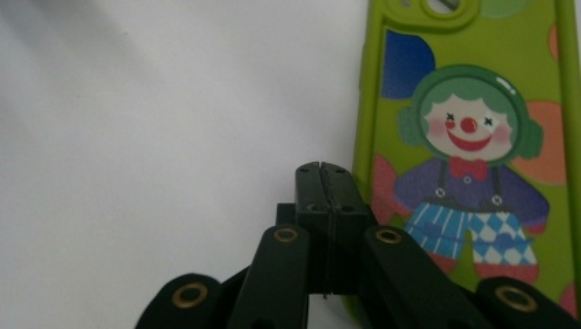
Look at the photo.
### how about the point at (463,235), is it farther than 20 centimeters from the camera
No.

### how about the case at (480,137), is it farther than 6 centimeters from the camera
Yes.

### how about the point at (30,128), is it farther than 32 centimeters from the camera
No.

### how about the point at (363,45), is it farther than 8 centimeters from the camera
Yes.

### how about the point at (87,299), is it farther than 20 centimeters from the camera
No.

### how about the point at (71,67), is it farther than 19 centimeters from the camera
No.

